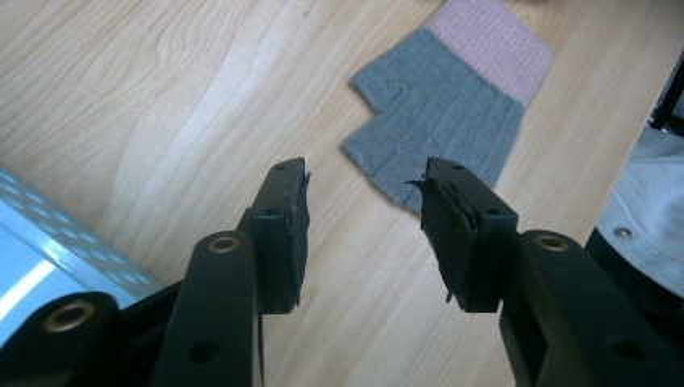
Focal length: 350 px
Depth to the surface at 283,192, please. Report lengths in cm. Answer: It's about 9.1 cm away.
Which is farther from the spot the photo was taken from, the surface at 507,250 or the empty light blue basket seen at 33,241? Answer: The empty light blue basket seen at 33,241 is the farther one.
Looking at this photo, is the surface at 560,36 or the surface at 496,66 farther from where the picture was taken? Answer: The surface at 560,36 is more distant.
